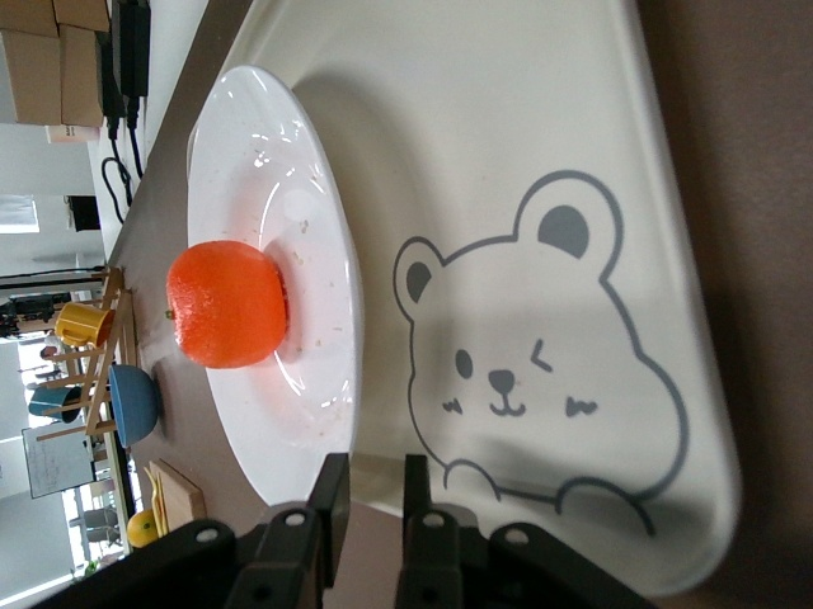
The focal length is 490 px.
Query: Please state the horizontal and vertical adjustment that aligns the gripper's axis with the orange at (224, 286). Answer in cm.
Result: You'd move 8.7 cm left and 5.9 cm up.
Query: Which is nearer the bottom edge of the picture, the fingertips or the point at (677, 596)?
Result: The point at (677, 596) is nearer the bottom of the picture than the fingertips.
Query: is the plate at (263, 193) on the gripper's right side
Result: no
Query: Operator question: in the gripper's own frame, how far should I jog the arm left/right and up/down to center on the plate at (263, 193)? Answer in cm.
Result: It's 7.2 cm left and 11.0 cm up.
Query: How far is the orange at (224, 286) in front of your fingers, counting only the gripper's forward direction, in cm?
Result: About 10.5 cm.
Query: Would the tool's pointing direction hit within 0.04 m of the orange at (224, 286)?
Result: no
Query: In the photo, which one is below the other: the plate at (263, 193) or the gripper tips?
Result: The gripper tips appear below the plate at (263, 193) in the photo.
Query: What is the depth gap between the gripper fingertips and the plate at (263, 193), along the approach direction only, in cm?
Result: Roughly 13.3 cm ahead of the tips.
